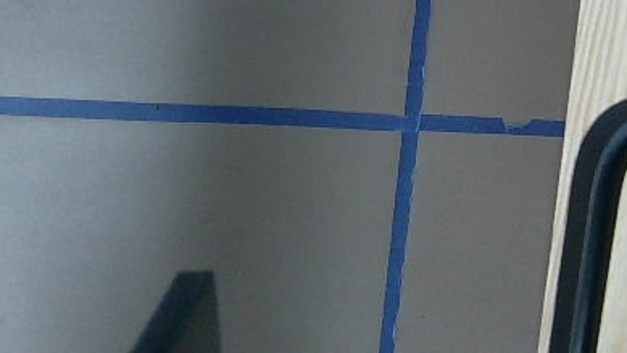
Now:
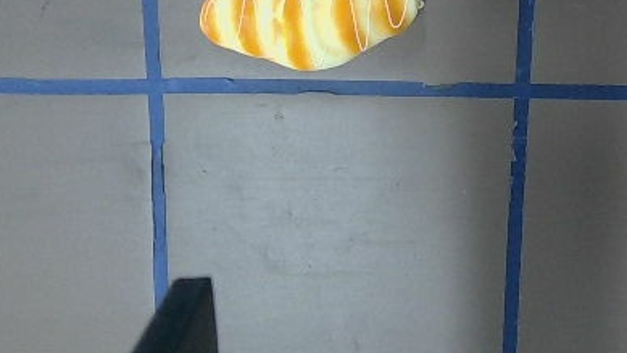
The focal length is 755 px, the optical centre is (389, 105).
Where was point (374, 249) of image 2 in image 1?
out of view
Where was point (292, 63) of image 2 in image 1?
out of view
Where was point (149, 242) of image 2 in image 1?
out of view
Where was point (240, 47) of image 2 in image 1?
out of view
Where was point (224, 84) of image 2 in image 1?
out of view
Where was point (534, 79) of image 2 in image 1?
out of view
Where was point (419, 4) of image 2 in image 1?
out of view
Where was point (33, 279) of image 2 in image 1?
out of view
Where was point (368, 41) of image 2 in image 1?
out of view
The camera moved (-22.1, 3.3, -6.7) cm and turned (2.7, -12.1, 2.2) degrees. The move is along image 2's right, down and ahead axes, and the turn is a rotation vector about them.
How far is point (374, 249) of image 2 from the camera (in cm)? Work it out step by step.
Same point in image 1: out of view, so can't triangulate
Depth by eye: about 50.5 cm
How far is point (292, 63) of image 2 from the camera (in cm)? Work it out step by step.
Same point in image 1: out of view, so can't triangulate
Depth by eye: about 45.6 cm
